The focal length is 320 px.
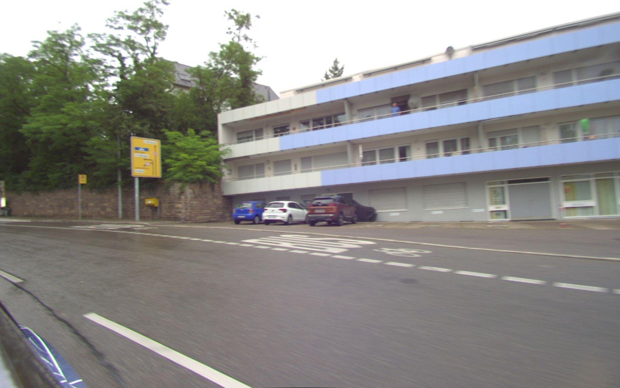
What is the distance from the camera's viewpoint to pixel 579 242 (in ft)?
27.1

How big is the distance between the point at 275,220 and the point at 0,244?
38.4 ft

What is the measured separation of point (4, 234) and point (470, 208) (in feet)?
78.1

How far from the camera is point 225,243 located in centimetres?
1004

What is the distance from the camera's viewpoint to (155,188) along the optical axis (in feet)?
75.2

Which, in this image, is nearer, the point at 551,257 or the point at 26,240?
the point at 551,257

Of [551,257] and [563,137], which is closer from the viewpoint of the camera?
[551,257]

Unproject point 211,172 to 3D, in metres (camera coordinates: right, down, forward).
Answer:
(-6.95, -1.48, 23.86)

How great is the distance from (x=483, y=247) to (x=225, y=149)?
66.3ft

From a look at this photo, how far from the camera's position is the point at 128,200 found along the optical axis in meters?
24.1

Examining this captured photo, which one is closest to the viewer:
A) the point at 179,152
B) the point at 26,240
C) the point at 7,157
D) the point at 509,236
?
the point at 509,236

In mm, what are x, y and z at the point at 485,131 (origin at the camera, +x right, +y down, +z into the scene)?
(10658, -3506, 19050)

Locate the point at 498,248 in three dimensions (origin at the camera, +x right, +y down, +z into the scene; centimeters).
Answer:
(463, 129, 771)

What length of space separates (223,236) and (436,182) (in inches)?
547

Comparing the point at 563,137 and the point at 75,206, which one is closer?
the point at 563,137

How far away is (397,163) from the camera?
1962 cm

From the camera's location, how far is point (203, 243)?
403 inches

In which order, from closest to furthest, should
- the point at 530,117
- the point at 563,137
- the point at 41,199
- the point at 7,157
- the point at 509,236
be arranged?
1. the point at 509,236
2. the point at 563,137
3. the point at 530,117
4. the point at 41,199
5. the point at 7,157

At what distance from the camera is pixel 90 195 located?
26.0 meters

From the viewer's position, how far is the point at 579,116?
17172mm

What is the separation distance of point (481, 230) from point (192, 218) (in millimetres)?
17557

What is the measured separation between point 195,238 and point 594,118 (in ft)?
68.5

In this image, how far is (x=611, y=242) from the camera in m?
7.95
